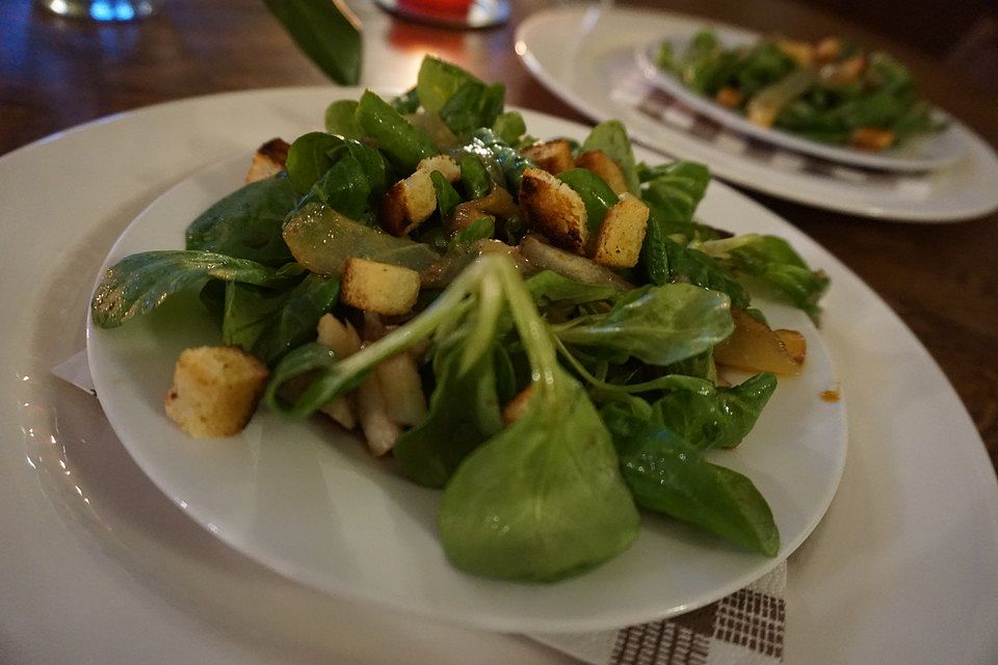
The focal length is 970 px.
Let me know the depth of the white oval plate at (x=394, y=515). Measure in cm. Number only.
22.7
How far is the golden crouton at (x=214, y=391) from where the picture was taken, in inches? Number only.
8.8
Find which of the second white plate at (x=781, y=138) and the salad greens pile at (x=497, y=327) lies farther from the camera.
second white plate
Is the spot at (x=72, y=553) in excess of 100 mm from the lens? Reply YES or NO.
YES
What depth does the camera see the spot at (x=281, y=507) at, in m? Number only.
0.219
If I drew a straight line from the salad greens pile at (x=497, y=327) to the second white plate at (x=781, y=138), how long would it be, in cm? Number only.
30.4
